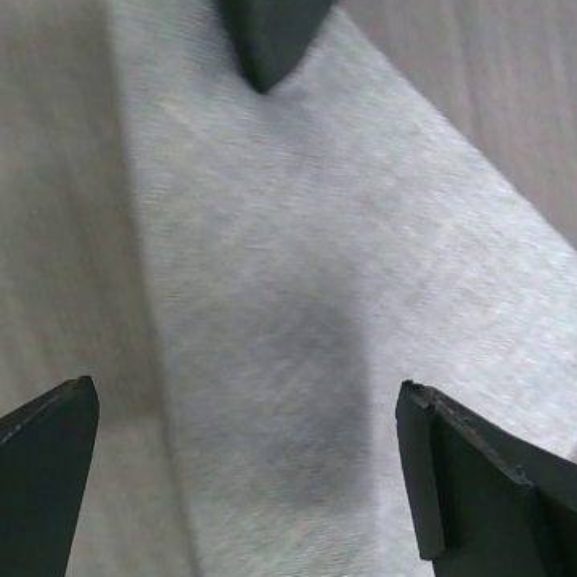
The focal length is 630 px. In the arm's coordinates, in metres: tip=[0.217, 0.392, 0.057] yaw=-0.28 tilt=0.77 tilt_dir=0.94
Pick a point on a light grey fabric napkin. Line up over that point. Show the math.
Light grey fabric napkin: at (338, 249)
Where the gripper would land: (208, 366)
Gap right in the picture ~ 0.040 m
Gap up in the picture ~ 0.034 m
Picture right, in the arm's axes = (cos(yaw), sin(yaw)) = (cos(-0.28), sin(-0.28)) = (0.961, -0.276)
Picture up, in the arm's axes = (-sin(yaw), cos(yaw)) = (0.276, 0.961)
Move = gap right * picture right + gap up * picture up = 0.040 * (0.961, -0.276) + 0.034 * (0.276, 0.961) = (0.048, 0.022) m
Target = tip + move = (0.217, 0.392) + (0.048, 0.022) = (0.265, 0.414) m
Length of the move = sqrt(0.048**2 + 0.022**2) = 0.053 m
Lined up already (within 0.02 m)? 0.053 >= 0.02, so no
